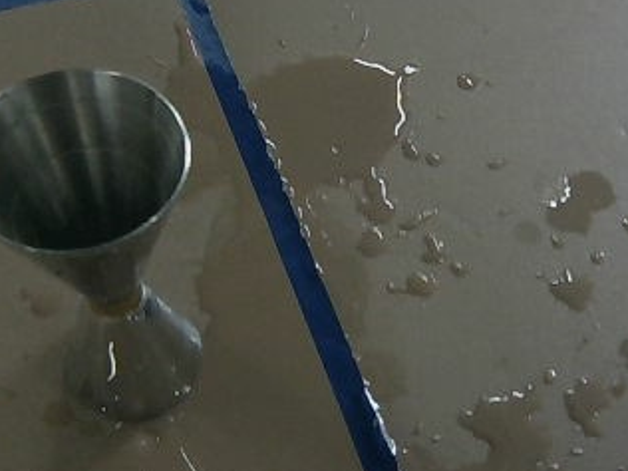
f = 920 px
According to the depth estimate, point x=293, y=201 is 33 centimeters from the camera.
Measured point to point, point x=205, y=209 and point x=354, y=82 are 8 centimeters apart.
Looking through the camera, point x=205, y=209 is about 33 centimeters away.
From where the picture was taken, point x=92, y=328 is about 29 centimeters away.
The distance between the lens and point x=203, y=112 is 35 centimeters.
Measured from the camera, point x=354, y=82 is 36 centimeters away.
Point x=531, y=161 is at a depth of 35 centimeters.
